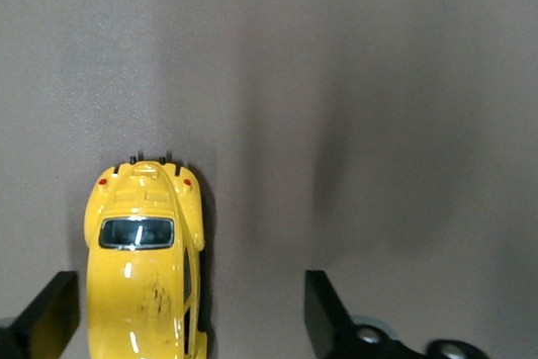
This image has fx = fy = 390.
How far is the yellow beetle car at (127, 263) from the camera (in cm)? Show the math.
True size: about 4.0 cm
Endpoints: (88, 265), (198, 262)
Size in pixels = sqrt((198 - 88)^2 + (265 - 262)^2) = 110 px
Distance from the camera = focal length * true size / size in pixels = 390 * 4.0 / 110 = 14.2 cm
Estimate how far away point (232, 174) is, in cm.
16.7
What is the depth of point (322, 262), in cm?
17.1
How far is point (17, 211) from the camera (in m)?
0.170
